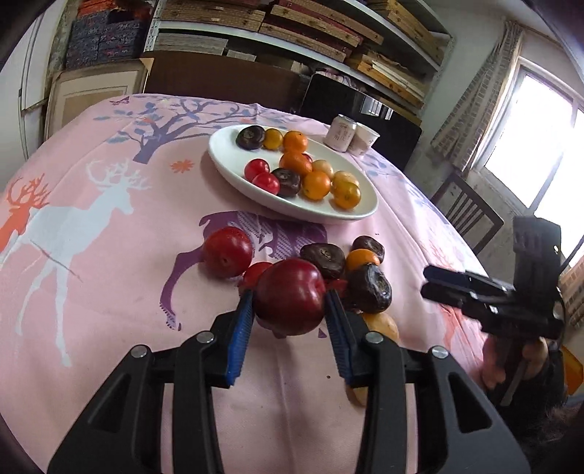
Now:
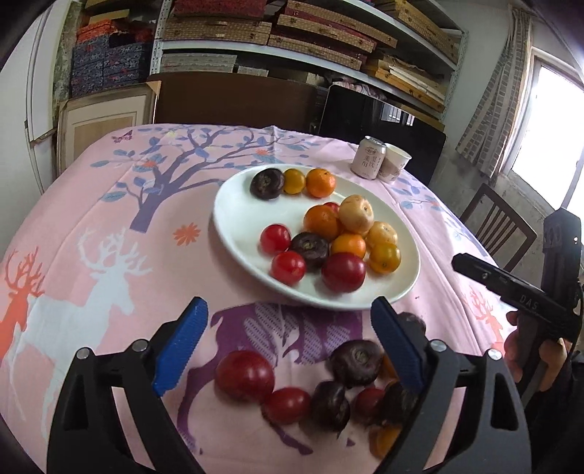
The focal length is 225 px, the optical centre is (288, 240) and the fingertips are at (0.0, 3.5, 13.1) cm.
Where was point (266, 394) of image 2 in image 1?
[244, 268]
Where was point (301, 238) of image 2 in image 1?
[278, 171]
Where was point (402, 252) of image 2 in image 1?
[362, 194]
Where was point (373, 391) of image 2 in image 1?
[339, 281]
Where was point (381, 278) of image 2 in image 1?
[344, 211]
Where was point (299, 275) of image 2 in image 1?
[274, 190]
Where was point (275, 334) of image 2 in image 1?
[253, 235]
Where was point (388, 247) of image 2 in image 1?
[350, 185]
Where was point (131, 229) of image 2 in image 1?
[134, 161]
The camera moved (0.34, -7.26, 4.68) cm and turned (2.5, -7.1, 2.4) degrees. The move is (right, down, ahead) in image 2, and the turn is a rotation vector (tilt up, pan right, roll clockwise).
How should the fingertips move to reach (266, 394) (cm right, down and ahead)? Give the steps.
Match in image 1: (244, 268)
Lens distortion: too large to triangulate
Depth: about 11.7 cm
Right of the camera: about -1.4 cm
Down from the camera: about 9.7 cm
Offset = (right, down, depth) - fingertips = (-1.4, 9.7, 11.7) - (0.0, 3.5, 13.1) = (-1.4, 6.2, -1.4) cm
Is that point where the fingertips would close? no
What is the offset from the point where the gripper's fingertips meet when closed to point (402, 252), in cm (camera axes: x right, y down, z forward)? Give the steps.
Match in image 1: (362, 194)
Lens distortion: small
Without the rotation = (362, 194) rotated by (-2.5, 7.1, -2.4) degrees = (392, 198)
Shift in y = 198 - 252 = -54 px
Pixels from centre = 198 - 240 = -42 px
Depth = (focal length * move down - pixels from centre * move ahead) / shift = (225 * (-7.26) - (-42) * 4.68) / (-54) = (-1633.5 - (-196.56)) / (-54) = -1436.94 / (-54) = 26.6 cm
Right of the camera: about 14.8 cm
Down from the camera: about 1.6 cm
Offset = (right, down, depth) - fingertips = (14.8, 1.6, 26.6) - (0.0, 3.5, 13.1) = (14.8, -1.9, 13.5) cm
Is that point where the fingertips would close? no
